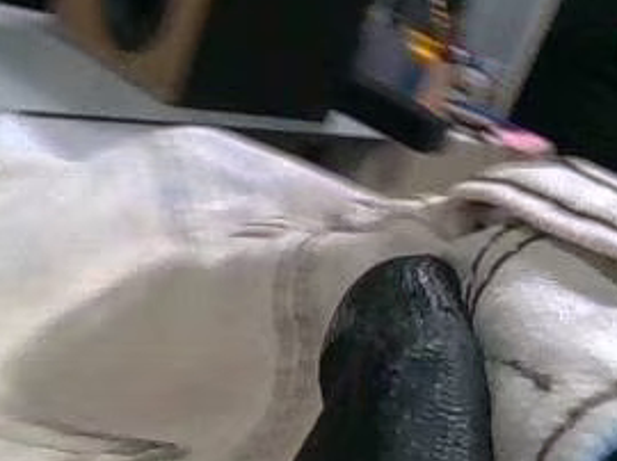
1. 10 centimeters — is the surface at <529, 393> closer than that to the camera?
yes
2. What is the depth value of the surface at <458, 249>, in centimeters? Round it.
The estimated depth of the surface at <458, 249> from the camera is 9 centimeters.
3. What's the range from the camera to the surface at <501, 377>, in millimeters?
The surface at <501, 377> sits 68 millimeters from the camera.
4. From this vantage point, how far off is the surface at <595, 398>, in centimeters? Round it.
Looking through the camera, the surface at <595, 398> is about 6 centimeters away.
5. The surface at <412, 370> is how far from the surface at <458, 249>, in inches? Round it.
The Euclidean distance from the surface at <458, 249> to the surface at <412, 370> measures 1 inch.
